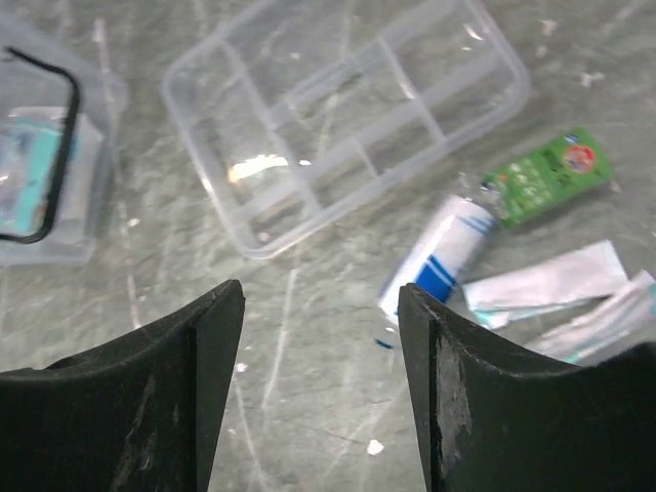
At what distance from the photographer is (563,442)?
0.050 metres

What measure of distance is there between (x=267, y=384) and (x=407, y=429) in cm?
9.9

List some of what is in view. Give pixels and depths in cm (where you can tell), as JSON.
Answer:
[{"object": "clear compartment tray", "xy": [349, 114]}, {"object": "green sachet", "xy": [548, 174], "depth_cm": 22.2}, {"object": "white-and-blue tube", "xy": [436, 257], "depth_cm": 22.6}]

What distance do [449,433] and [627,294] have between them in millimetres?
190

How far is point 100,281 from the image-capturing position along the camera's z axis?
32.0 cm

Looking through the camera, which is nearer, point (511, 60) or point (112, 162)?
point (511, 60)

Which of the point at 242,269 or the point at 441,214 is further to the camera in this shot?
the point at 242,269

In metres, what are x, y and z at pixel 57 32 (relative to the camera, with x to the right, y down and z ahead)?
(-0.238, -0.181, 0.342)

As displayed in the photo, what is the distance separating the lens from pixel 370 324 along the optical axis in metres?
0.265

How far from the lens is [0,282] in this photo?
346mm

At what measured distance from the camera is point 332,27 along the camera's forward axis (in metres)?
0.281

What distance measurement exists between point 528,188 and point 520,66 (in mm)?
82

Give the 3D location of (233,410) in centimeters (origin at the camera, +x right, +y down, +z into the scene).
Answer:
(-7.3, 12.0, 28.7)

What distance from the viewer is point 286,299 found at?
281 millimetres

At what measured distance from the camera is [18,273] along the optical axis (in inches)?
13.45

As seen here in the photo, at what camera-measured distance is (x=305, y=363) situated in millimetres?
275

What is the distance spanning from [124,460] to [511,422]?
0.210ft

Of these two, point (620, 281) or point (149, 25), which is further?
point (149, 25)
